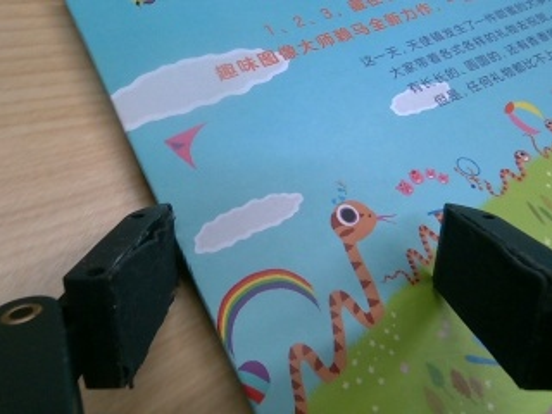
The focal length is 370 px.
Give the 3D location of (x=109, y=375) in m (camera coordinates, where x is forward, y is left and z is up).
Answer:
(0.062, 0.028, -0.028)

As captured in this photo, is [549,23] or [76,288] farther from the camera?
[549,23]

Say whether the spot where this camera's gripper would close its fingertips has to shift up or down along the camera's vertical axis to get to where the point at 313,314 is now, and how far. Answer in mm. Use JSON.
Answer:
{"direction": "down", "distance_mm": 18}

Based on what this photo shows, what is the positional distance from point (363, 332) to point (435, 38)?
0.357 ft

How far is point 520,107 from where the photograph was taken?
124mm

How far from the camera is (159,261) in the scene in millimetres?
79

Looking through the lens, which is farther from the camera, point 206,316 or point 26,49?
point 26,49

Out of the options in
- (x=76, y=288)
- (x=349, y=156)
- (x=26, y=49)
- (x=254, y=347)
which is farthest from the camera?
(x=26, y=49)

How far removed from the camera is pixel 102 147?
11.6 centimetres

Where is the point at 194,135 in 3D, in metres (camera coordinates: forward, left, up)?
(0.101, 0.022, 0.019)

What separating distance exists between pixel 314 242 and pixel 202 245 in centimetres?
2.7

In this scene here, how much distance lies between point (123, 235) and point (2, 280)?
1.62 inches

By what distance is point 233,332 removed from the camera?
84 mm

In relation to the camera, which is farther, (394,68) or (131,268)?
(394,68)

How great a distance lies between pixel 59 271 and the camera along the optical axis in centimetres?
9.3

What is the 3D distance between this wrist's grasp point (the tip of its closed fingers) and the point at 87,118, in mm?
79

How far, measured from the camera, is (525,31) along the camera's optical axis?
14.6cm

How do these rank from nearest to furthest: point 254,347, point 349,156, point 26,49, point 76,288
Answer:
1. point 76,288
2. point 254,347
3. point 349,156
4. point 26,49

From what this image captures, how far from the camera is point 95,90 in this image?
126 millimetres

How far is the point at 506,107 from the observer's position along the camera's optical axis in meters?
0.123

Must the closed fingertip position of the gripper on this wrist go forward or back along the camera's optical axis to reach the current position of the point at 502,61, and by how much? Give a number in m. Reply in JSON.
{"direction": "forward", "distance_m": 0.023}

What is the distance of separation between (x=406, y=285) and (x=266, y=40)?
0.086m

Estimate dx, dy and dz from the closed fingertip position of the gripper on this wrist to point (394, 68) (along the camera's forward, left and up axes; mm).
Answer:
(12, -31, 53)

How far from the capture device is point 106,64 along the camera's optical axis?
4.24 inches

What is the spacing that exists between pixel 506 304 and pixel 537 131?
78 millimetres

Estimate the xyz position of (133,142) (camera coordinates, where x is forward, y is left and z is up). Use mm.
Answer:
(99, 38, 17)

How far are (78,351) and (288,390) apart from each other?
0.142 feet
